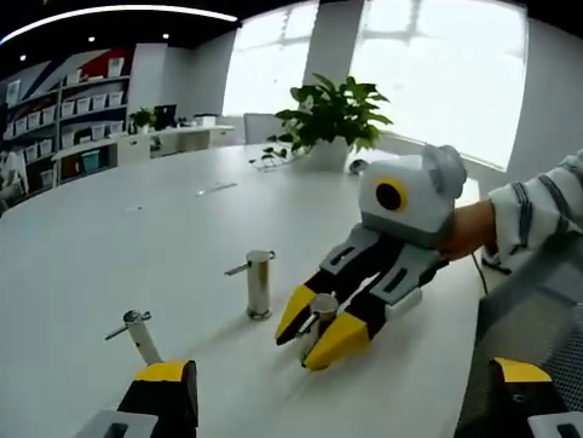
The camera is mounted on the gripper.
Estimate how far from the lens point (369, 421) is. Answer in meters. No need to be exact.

That's 0.13 meters.

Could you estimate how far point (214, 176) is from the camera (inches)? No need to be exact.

The camera is 28 inches from point (214, 176).

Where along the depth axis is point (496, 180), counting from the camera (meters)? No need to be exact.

Estimated at 1.72 meters.

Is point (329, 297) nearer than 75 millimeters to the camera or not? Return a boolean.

false

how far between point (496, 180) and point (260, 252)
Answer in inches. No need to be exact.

My estimate is 94 inches.

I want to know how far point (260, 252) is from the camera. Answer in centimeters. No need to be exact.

It's about 22 centimeters away.

